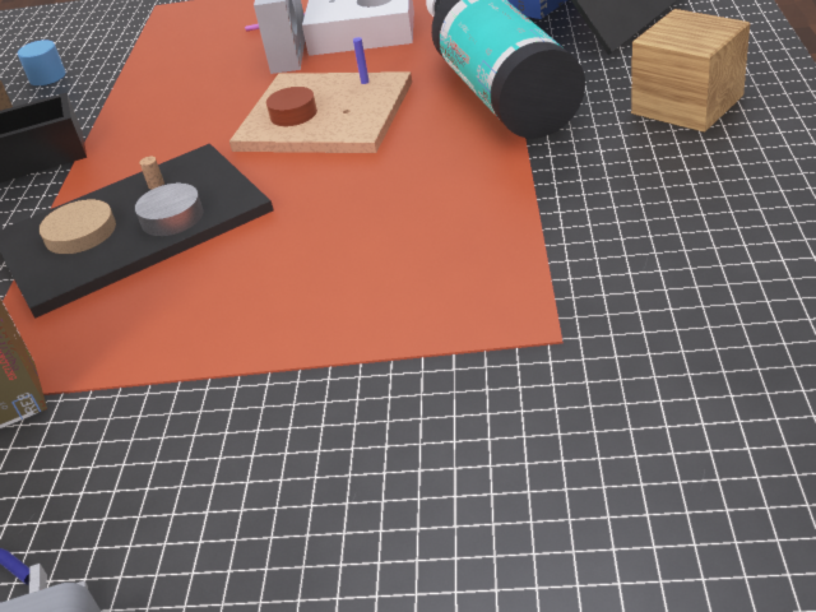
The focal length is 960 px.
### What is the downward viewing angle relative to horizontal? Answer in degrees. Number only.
39

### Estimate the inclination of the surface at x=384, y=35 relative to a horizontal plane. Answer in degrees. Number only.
90

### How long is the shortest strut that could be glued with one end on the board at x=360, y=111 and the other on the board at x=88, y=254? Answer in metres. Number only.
0.012

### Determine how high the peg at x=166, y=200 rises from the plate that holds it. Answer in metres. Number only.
0.013

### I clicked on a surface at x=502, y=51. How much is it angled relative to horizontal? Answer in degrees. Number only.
32

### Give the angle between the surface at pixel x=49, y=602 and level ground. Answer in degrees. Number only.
0

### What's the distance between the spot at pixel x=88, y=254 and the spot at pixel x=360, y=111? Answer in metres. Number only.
0.223

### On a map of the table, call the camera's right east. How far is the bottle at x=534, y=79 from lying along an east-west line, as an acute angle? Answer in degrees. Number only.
71

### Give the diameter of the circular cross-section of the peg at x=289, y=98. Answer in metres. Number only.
0.036

